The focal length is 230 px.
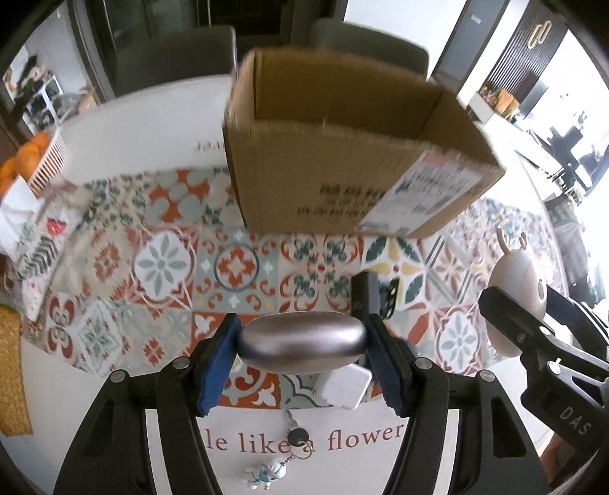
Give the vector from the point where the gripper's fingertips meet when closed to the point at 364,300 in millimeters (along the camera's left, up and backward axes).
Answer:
(-61, -6, -91)

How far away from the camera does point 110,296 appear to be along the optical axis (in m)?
0.215

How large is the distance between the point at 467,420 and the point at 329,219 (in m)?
0.200

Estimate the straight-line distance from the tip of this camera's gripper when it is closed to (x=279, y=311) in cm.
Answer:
10.9

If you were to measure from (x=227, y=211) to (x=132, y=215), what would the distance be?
141 mm

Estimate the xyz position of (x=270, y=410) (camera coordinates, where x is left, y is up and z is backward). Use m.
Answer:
(0.032, -0.153, -0.200)

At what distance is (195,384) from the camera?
0.227 feet

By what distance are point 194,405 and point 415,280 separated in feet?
0.880

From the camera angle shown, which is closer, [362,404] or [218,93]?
[362,404]

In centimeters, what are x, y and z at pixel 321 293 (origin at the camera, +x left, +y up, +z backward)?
(-2.1, -3.7, -24.7)

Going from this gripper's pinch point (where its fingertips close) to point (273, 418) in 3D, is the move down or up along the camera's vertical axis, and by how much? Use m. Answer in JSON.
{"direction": "down", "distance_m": 0.127}

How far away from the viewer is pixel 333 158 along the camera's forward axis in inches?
5.59

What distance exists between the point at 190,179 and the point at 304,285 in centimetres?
20.7

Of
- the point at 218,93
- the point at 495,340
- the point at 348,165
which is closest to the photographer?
the point at 495,340

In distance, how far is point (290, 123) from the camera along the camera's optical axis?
26.3cm

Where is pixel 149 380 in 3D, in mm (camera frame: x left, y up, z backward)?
(59, -47, -68)

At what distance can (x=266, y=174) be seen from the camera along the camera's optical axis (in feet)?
0.514

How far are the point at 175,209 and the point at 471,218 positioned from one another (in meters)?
0.446

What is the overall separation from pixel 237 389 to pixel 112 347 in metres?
0.164

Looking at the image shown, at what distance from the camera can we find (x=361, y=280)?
23.1 centimetres

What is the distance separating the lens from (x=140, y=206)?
25.9 centimetres

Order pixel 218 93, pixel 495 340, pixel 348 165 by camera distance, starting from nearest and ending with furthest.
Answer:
1. pixel 495 340
2. pixel 348 165
3. pixel 218 93

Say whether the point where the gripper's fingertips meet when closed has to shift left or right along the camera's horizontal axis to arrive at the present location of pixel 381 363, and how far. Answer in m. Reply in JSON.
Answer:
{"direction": "right", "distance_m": 0.034}

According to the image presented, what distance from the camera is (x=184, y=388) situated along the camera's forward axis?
6.6cm

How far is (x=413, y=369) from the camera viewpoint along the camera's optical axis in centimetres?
7.2

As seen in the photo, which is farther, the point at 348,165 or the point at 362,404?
the point at 362,404
